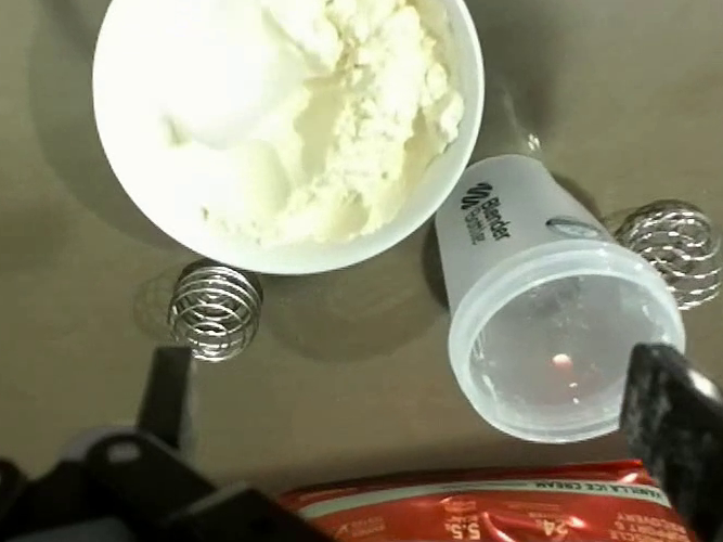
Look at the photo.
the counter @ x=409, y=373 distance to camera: 50.2 centimetres
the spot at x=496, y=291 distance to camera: 31.9 centimetres
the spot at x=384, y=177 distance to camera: 37.1 centimetres
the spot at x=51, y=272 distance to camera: 44.8 centimetres
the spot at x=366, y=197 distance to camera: 37.9 centimetres
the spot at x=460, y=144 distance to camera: 34.8 centimetres
